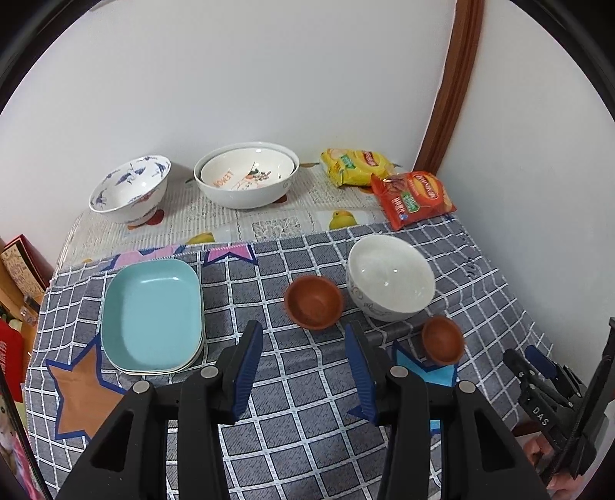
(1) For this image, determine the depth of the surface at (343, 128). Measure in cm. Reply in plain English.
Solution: Looking through the camera, the surface at (343, 128) is about 49.9 cm away.
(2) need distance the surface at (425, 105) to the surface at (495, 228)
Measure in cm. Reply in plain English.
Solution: The distance separating the surface at (425, 105) and the surface at (495, 228) is roughly 38.5 cm.
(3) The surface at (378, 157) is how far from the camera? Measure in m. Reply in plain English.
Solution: From the lens, the surface at (378, 157) is about 0.498 m away.
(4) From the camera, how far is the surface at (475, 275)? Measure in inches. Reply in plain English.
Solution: The distance between the lens and the surface at (475, 275) is 13.6 in.
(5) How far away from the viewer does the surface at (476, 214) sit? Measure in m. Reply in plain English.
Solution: The distance from the camera to the surface at (476, 214) is 0.512 m.
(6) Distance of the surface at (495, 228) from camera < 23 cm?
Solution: no
